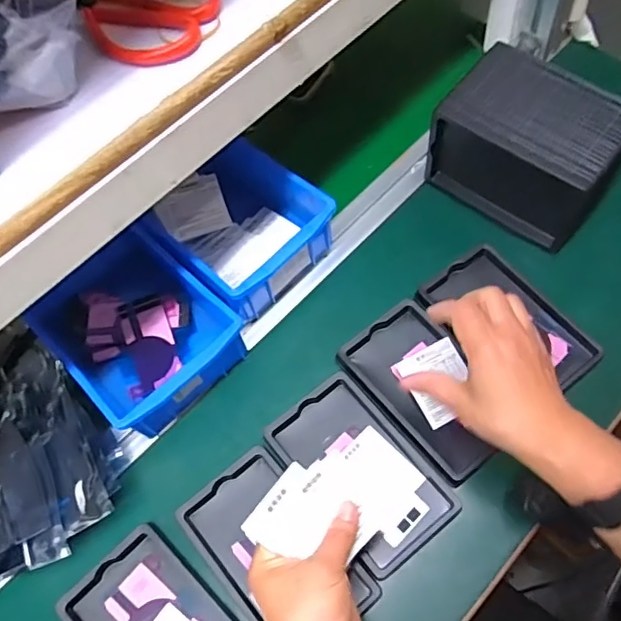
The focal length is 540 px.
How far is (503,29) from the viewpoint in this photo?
2.078 feet

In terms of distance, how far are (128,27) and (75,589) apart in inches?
16.01

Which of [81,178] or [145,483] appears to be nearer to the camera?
[81,178]

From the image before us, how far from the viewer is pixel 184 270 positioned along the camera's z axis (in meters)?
0.500

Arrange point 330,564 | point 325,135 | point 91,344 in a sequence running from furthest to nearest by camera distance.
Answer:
point 325,135 > point 91,344 > point 330,564

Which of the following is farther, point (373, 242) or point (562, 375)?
point (373, 242)

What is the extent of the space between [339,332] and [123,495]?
0.250 meters

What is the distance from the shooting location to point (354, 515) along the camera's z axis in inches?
14.36

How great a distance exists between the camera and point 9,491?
439 mm

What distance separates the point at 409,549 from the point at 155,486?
0.745 ft

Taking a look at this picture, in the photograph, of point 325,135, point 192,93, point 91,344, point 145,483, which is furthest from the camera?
point 325,135

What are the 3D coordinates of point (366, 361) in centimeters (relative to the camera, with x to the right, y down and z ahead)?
(5.4, 4.9, 50.6)

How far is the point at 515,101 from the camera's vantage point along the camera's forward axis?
50.1 cm

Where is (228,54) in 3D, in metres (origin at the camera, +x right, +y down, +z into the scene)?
(-0.050, -0.159, 0.371)

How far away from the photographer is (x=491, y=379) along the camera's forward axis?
14.47 inches

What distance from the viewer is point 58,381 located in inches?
18.45

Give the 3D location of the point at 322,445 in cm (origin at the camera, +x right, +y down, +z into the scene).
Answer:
(1.1, 12.2, 47.6)

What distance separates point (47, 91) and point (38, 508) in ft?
0.982

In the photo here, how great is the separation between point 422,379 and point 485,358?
5.8 centimetres

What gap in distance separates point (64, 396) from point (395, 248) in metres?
0.343

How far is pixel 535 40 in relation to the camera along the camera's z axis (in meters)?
0.632

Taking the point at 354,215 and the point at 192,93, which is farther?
the point at 354,215

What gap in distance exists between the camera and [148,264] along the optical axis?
23.00 inches
